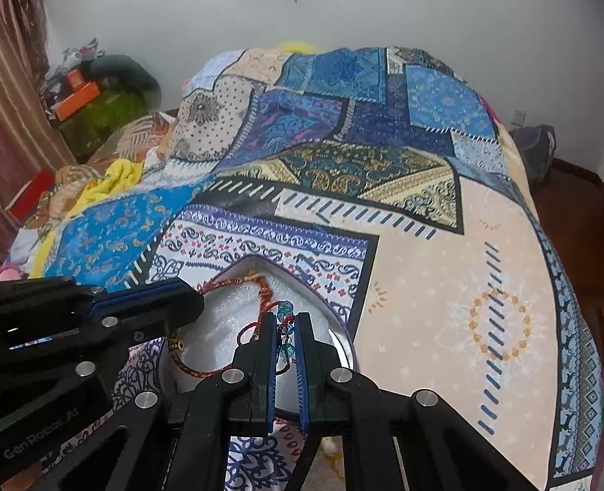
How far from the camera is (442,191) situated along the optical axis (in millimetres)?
230

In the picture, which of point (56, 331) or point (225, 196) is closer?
point (56, 331)

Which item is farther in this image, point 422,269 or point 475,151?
point 475,151

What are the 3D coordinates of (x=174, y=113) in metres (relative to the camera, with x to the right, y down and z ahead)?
(-0.468, -0.503, 0.873)

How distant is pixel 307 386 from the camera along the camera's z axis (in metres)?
0.074

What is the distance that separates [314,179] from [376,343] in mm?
145

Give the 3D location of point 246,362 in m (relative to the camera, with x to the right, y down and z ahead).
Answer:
(-0.018, 0.039, 0.086)

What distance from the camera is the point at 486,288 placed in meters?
0.170

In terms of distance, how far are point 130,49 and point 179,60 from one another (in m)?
0.388

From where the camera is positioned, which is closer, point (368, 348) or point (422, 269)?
point (368, 348)

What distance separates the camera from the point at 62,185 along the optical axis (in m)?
0.715

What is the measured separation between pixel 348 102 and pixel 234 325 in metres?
0.519

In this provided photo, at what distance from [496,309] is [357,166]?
0.171 metres

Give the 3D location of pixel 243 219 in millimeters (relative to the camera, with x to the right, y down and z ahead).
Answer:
(-48, -21, 223)

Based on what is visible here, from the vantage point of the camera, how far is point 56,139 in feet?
3.737

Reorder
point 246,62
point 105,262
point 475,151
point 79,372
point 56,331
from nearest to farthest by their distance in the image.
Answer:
point 79,372 → point 56,331 → point 105,262 → point 475,151 → point 246,62

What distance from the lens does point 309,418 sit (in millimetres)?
65

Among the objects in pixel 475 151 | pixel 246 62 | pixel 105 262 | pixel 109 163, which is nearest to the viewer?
pixel 105 262

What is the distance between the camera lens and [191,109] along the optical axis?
0.528 metres

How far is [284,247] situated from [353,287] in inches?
2.33

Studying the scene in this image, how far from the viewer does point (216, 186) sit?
0.239 m

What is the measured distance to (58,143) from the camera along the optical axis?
1.161 m

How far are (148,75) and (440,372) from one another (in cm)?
184.7
